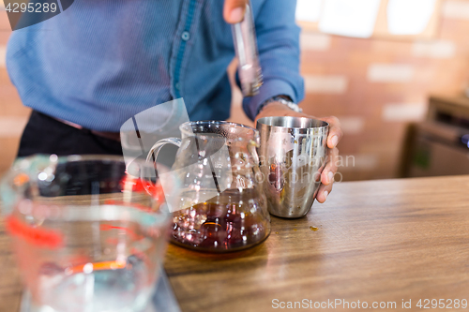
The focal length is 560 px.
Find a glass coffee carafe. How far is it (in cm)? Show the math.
Position in the image: (215, 187)
Edges: (204, 121), (225, 251)
Size in pixels = √((225 − 204)² + (251 − 121)²) = 132 px
Physical size ≈ 13.2 cm
Depth = focal length × physical size ÷ size in pixels = 560 × 13.2 ÷ 132 = 56.0 cm
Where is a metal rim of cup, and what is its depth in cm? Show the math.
Position in the image: (292, 124)
Edges: (257, 122), (328, 126)
Size in pixels = √((328 − 257)² + (126 − 122)²) = 71 px
Physical size ≈ 8.6 cm
Depth = focal length × physical size ÷ size in pixels = 560 × 8.6 ÷ 71 = 67.8 cm
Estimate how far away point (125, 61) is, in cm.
84.6
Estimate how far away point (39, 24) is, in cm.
87.9
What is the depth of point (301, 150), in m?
0.617
